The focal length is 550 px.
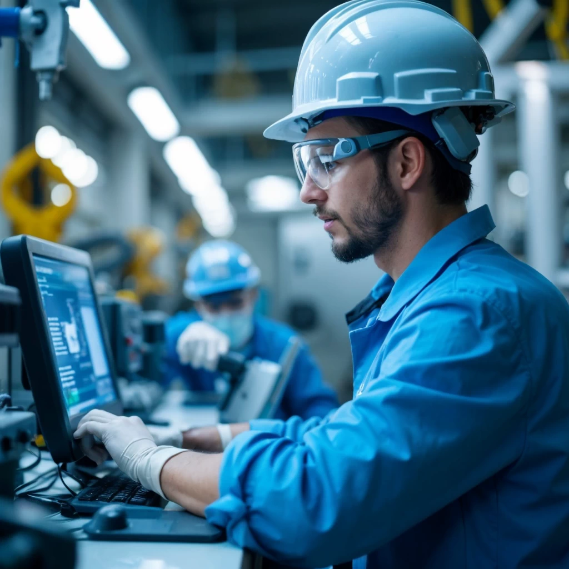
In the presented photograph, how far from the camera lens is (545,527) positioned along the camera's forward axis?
2.58ft

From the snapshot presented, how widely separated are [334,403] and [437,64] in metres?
1.42

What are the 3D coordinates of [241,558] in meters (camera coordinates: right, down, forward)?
(-0.06, 0.37, 0.74)

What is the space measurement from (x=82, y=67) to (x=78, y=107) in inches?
26.3

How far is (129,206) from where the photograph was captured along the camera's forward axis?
593 cm

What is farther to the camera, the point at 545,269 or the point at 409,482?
the point at 545,269

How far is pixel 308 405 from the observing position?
2.07 metres

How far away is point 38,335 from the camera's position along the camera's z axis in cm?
91

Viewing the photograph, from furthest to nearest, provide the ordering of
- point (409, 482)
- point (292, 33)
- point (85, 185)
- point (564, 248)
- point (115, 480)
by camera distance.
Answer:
point (292, 33)
point (85, 185)
point (564, 248)
point (115, 480)
point (409, 482)

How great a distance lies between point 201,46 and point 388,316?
24.3 feet

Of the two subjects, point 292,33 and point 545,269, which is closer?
point 545,269

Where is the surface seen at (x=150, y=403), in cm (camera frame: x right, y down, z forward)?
(-48, 43, 196)

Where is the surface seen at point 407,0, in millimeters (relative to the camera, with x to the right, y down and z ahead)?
(245, -568, 1098)

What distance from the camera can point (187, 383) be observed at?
2807 mm

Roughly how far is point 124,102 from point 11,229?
280cm

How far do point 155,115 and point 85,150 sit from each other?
0.79 m

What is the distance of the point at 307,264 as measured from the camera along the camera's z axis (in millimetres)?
4555

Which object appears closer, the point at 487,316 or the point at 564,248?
the point at 487,316

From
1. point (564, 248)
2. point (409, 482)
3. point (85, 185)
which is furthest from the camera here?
point (85, 185)

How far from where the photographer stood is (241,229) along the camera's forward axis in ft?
30.1

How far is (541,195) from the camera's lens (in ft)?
8.31

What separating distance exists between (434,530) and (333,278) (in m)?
3.50

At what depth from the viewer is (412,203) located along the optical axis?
1038 mm
